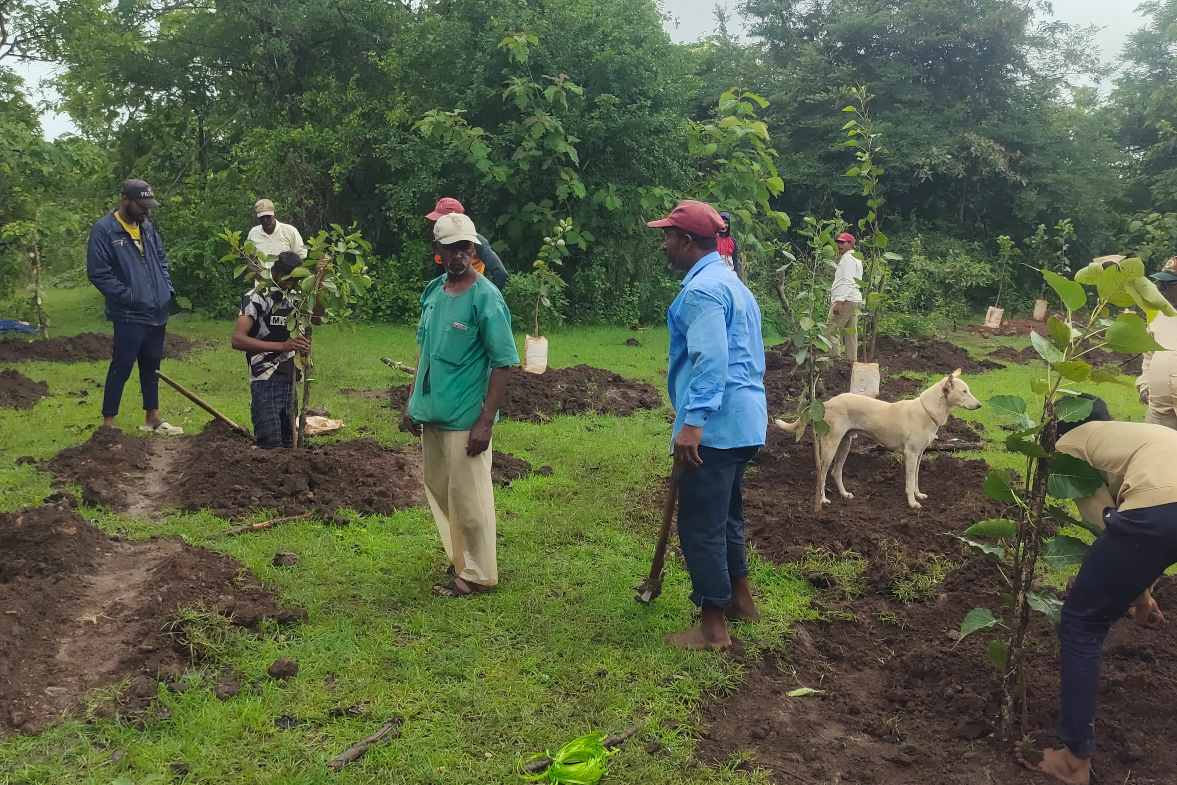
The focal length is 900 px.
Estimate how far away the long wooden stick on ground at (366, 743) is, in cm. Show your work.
Opposite edges: (329, 770), (403, 720)
Real span ~ 37.4 cm
Apparent span = sqrt((403 - 329)**2 + (770 - 720)**2) = 89 px
Depth = focal length * real span / apparent span = 900 * 37.4 / 89 = 378.2 cm
